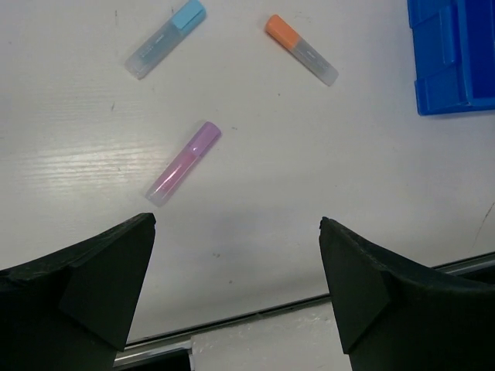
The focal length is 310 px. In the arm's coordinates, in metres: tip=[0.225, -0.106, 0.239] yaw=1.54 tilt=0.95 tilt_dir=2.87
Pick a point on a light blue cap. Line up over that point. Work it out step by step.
Light blue cap: pixel (191, 15)
Where the gripper would land: (183, 206)
Error right in the picture ≈ 0.003 m
Error up in the picture ≈ 0.222 m
Picture right, in the arm's axes = (cos(yaw), sin(yaw)) = (cos(1.54), sin(1.54)) = (0.031, 1.000)
Picture up, in the arm's axes = (-sin(yaw), cos(yaw)) = (-1.000, 0.031)
Move = error right × picture right + error up × picture up = 0.003 × (0.031, 1.000) + 0.222 × (-1.000, 0.031) = (-0.222, 0.010) m
Target = tip + move = (0.225, -0.106) + (-0.222, 0.010) = (0.003, -0.096) m
Length of the move = √((-0.222)² + 0.010²) = 0.222 m
Lined up already (within 0.02 m)? 0.222 ≥ 0.02, so no
